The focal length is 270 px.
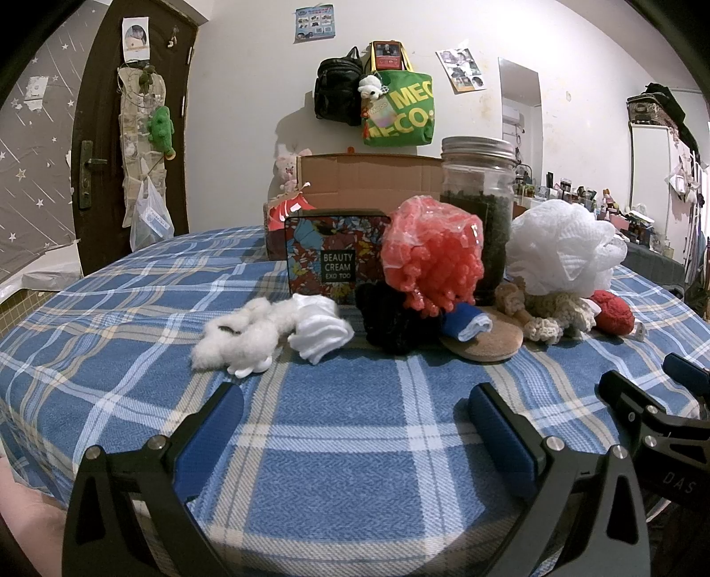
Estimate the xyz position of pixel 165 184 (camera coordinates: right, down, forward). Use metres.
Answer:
(-0.939, -0.610, 1.003)

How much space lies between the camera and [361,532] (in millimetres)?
60

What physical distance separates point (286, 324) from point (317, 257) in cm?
5.5

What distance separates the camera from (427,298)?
0.125 m

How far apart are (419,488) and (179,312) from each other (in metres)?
0.196

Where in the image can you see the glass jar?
(478, 209)

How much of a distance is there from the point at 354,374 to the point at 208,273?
0.694 feet

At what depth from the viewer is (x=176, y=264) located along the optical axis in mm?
290

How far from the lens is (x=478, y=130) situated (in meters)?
1.103

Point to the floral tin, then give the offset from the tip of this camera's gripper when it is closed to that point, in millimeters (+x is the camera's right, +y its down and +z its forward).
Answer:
[333, 262], offset (-14, -65, 45)

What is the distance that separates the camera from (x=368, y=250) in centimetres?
17.4

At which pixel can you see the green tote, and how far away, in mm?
(398, 108), 920 mm

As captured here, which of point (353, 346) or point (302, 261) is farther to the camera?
point (302, 261)

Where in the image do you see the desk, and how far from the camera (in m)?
(337, 444), 0.092 m

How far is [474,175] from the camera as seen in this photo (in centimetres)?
15.2

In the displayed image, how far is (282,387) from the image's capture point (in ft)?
0.388

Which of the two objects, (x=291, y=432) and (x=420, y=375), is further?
(x=420, y=375)

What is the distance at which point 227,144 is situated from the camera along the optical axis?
1139mm

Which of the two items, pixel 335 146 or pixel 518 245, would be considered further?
pixel 335 146

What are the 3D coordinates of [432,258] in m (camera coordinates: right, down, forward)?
(0.035, -0.022, 0.118)
